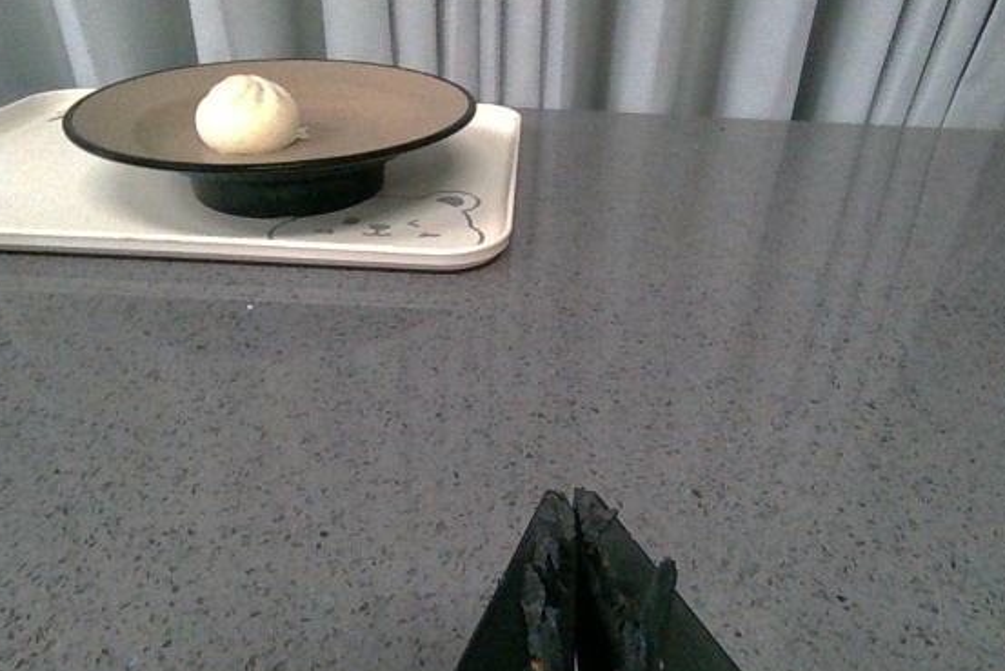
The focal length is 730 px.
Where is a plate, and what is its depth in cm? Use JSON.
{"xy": [368, 111], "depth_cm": 47.0}
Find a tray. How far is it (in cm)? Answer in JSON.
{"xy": [4, 182], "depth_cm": 44.0}
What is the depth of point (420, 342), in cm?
29.9
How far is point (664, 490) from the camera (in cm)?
22.8
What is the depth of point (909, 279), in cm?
36.2
